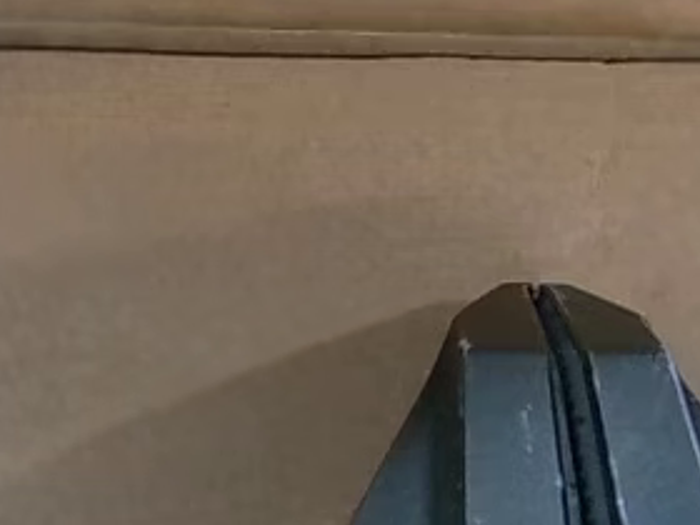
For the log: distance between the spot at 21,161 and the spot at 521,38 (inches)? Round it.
Approximately 2 inches.
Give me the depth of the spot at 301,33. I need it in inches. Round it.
Approximately 5 inches.
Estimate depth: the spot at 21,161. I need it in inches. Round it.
Approximately 4 inches.
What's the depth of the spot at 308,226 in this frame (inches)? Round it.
Approximately 4 inches.
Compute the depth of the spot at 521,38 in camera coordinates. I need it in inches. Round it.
Approximately 5 inches.
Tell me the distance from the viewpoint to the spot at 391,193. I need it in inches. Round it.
Approximately 4 inches.
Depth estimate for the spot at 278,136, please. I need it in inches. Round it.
Approximately 4 inches.
